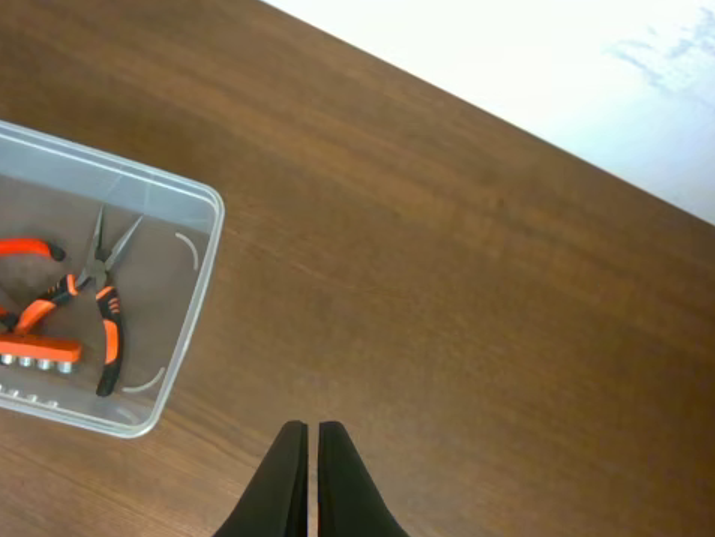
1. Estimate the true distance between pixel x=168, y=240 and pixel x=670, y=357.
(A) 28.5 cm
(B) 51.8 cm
(B)
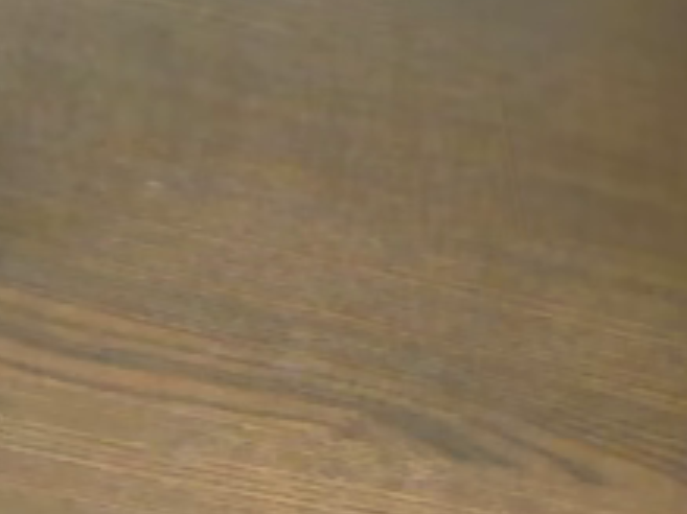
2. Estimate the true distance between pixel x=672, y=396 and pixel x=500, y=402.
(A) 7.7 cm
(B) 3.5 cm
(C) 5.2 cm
(A)
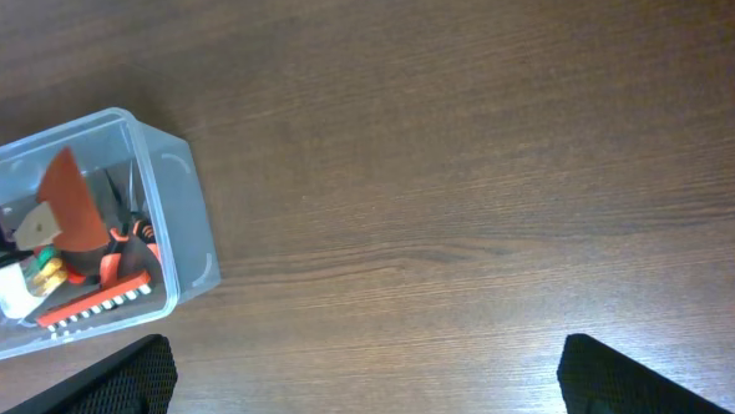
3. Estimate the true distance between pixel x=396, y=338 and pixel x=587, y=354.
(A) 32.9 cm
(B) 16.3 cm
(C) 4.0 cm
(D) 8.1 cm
(A)
